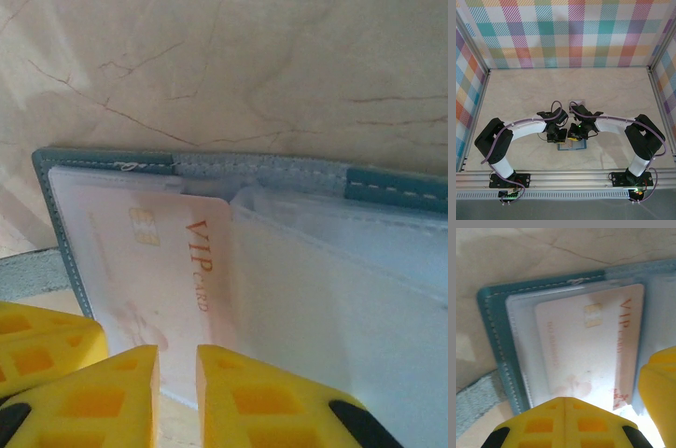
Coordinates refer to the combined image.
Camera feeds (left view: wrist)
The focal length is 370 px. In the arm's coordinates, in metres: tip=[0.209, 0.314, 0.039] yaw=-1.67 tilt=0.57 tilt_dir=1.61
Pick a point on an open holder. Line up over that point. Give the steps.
Open holder: at (399, 187)
Spot straight below the gripper: (211, 317)
Offset right in the picture ≈ 0.035 m
Offset up in the picture ≈ 0.049 m
Picture right, in the arm's axes = (cos(yaw), sin(yaw)) = (cos(-1.67), sin(-1.67)) = (-0.099, -0.995)
Picture up, in the arm's axes = (-sin(yaw), cos(yaw)) = (0.995, -0.099)
Move = offset right · picture right + offset up · picture up = 0.035 · (-0.099, -0.995) + 0.049 · (0.995, -0.099) = (0.045, -0.040) m
Target = tip + move = (0.209, 0.314) + (0.045, -0.040) = (0.254, 0.274) m
Distance to move = √(0.045² + (-0.040)²) = 0.060 m
Already lined up (within 0.02 m)? 0.060 ≥ 0.02, so no
